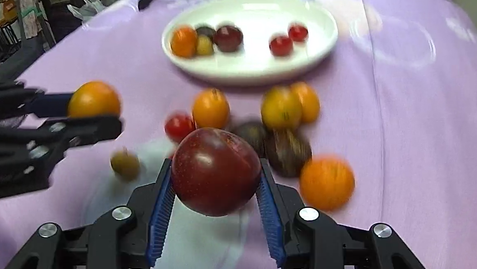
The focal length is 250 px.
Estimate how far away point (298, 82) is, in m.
0.29
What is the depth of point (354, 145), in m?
0.21
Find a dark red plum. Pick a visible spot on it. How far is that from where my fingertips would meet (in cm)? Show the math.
Where the fingertips would meet: at (217, 171), depth: about 12.9 cm
Dark red plum: at (215, 171), depth: about 9.7 cm
Forward = object depth - fingertip depth = 9.7 - 12.9 = -3.2 cm
Right of the fingertips: about -0.1 cm
Down from the fingertips: about -0.9 cm
Total distance = sqrt(forward^2 + right^2 + down^2) = sqrt((-3.2)^2 + (-0.1)^2 + (-0.9)^2) = 3.3 cm
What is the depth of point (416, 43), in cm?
29.2
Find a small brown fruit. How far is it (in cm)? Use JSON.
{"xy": [125, 164], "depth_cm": 22.1}
